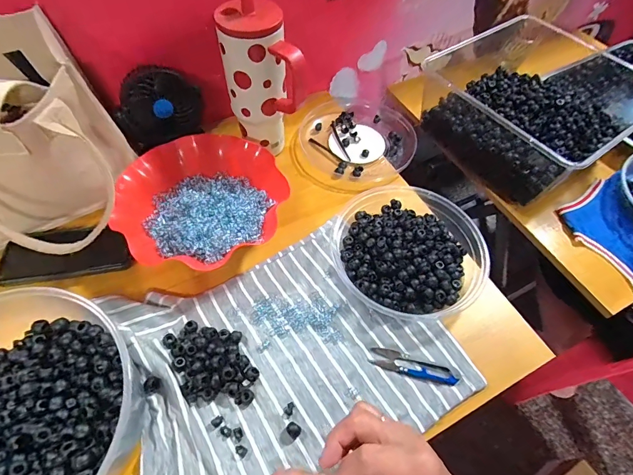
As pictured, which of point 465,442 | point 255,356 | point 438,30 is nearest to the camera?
point 255,356

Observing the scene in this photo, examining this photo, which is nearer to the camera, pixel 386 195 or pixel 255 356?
pixel 255 356

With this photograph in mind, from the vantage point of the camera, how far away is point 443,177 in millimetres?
1267

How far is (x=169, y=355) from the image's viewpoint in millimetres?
410

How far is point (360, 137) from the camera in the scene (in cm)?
63.4

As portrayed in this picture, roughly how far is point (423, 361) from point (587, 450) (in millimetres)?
776

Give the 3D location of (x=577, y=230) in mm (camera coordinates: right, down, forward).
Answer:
(427, -11, 582)

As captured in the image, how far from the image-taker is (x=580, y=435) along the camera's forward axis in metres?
0.876

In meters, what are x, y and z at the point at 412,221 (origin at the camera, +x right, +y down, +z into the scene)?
(0.135, -0.022, 0.502)

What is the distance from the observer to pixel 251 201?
0.501 metres

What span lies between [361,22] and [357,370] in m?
0.598

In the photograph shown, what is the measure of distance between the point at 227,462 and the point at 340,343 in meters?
0.171

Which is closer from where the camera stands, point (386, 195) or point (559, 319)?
point (386, 195)

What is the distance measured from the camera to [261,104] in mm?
510

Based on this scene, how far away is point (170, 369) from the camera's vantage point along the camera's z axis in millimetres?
401

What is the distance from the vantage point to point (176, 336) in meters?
0.425

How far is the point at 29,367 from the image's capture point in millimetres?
367

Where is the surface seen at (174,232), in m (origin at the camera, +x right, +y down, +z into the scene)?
(-0.181, -0.007, 0.456)

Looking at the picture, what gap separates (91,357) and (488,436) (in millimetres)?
914

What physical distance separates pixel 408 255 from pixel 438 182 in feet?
3.004

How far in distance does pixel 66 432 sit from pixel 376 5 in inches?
29.59

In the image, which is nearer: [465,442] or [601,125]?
[601,125]

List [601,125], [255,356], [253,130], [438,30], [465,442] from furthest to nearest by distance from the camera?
[465,442] > [438,30] > [601,125] > [253,130] > [255,356]
